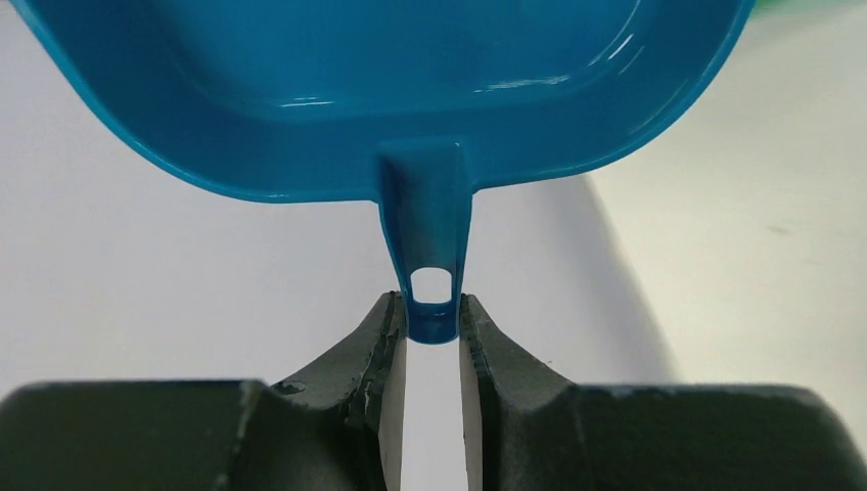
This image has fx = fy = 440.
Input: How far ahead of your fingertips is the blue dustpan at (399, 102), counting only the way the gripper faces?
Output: 1.5 cm
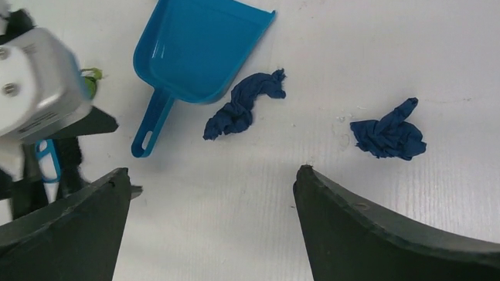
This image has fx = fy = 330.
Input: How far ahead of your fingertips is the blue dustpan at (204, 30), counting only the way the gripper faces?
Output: 21.8 cm
